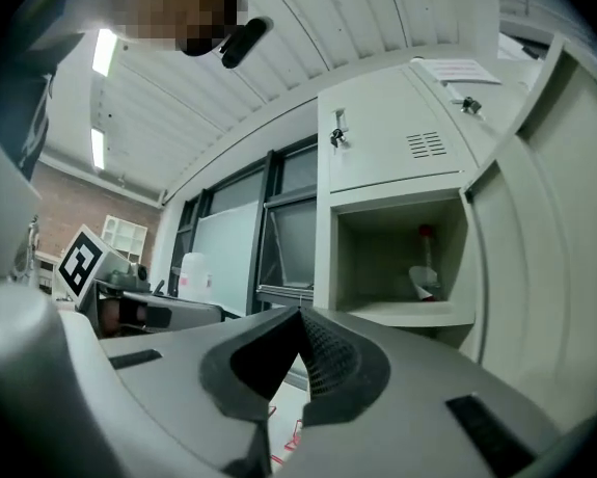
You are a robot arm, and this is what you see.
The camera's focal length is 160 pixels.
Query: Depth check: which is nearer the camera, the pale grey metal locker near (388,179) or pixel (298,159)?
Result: Measured from the camera, the closer of the pale grey metal locker near (388,179) and pixel (298,159) is the pale grey metal locker near (388,179).
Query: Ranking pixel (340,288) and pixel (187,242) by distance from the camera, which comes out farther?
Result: Comparing how far pixel (340,288) and pixel (187,242) are from the camera, the farther is pixel (187,242).
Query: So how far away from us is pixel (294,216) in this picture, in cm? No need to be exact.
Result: From the lens, pixel (294,216) is about 142 cm away.
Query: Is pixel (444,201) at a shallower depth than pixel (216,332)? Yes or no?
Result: no
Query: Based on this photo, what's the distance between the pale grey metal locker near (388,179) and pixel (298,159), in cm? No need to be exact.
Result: As the crow flies, the pale grey metal locker near (388,179) to pixel (298,159) is 163 cm.
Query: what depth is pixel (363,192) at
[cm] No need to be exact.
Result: Pixel (363,192) is at a depth of 28 cm.
